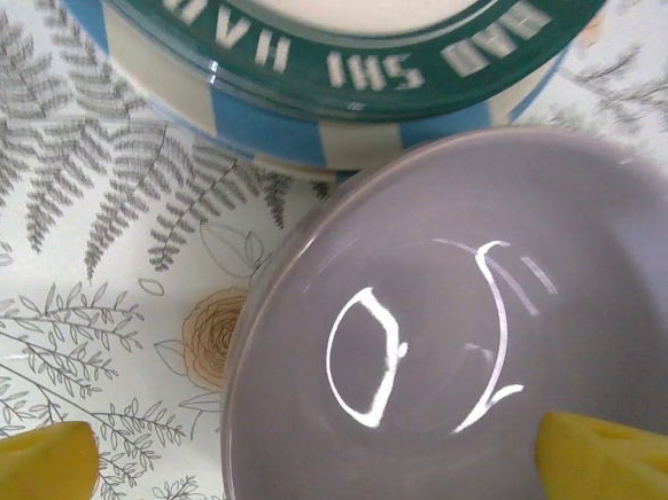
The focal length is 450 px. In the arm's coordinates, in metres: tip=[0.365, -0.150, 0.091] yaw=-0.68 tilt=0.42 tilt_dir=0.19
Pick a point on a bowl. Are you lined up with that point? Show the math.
Bowl: at (475, 289)
Spot straight below the gripper: (253, 342)
Offset right in the image ≈ 0.081 m
Offset up in the image ≈ 0.018 m
Image right, in the arm's axes = (cos(yaw), sin(yaw)) = (cos(-0.68), sin(-0.68)) = (0.778, -0.629)
Image up, in the arm's axes = (-sin(yaw), cos(yaw)) = (0.629, 0.778)
Move = offset right × image right + offset up × image up = 0.081 × (0.778, -0.629) + 0.018 × (0.629, 0.778) = (0.074, -0.037) m
Goal = tip + move = (0.365, -0.150) + (0.074, -0.037) = (0.439, -0.187) m
Length of the move = √(0.074² + (-0.037)²) = 0.083 m
Lined up (within 0.02 m)? 0.083 ≥ 0.02, so no
